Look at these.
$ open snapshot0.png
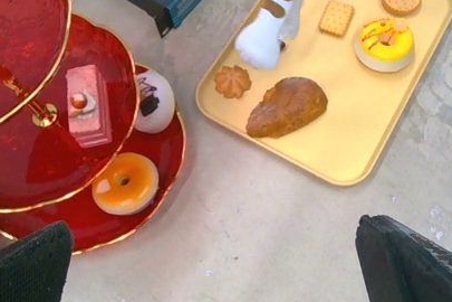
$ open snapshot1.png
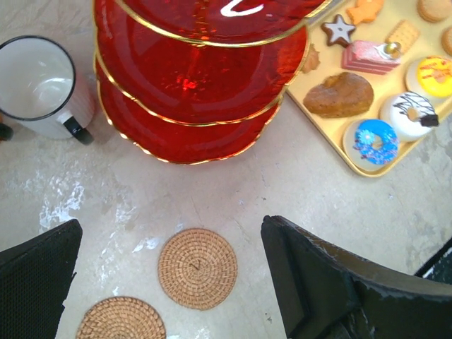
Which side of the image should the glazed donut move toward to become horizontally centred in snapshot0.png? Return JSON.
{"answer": "right"}
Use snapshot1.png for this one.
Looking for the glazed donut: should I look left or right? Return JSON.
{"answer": "right"}
